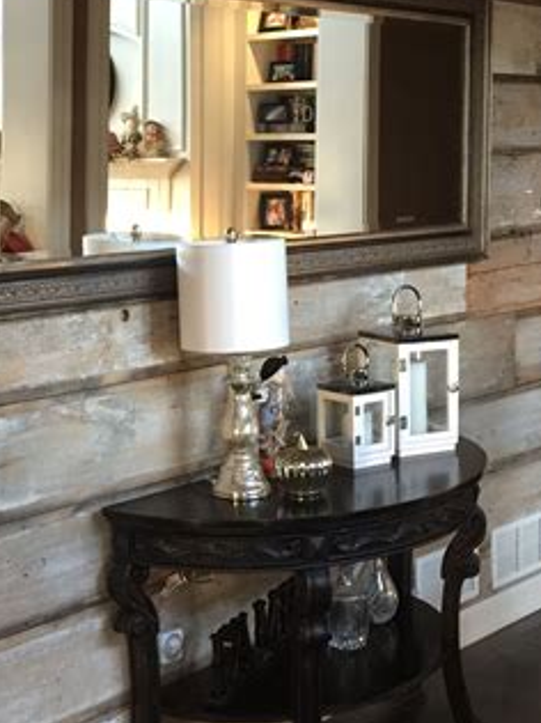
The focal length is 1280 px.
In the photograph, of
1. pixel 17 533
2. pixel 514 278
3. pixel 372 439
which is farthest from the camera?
pixel 514 278

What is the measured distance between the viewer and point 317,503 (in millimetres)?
2799

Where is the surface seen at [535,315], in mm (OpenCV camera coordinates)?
(841, -149, 4152)

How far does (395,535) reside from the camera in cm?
286

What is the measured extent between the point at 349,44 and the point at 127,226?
0.90m

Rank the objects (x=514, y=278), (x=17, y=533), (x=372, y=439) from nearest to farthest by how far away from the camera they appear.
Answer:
(x=17, y=533), (x=372, y=439), (x=514, y=278)

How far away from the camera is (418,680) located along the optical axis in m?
3.01

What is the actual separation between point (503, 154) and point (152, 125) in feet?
4.95

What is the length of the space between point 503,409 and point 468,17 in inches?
47.4

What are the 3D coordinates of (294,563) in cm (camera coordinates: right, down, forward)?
(5, 42, 271)

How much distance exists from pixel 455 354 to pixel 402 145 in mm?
614

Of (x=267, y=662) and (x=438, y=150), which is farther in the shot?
(x=438, y=150)

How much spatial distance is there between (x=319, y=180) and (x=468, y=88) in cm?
76

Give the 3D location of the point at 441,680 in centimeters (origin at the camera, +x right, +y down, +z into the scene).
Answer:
(48, 91, 376)

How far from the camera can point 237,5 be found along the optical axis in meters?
2.98

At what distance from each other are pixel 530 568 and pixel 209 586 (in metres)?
1.53

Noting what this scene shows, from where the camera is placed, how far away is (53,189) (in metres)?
2.61

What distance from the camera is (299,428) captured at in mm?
3285

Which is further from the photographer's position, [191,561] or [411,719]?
[411,719]

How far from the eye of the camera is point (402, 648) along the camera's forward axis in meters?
3.20

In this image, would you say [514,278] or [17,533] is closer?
[17,533]

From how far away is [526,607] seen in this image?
424 cm

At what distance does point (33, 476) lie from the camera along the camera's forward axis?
2.65m
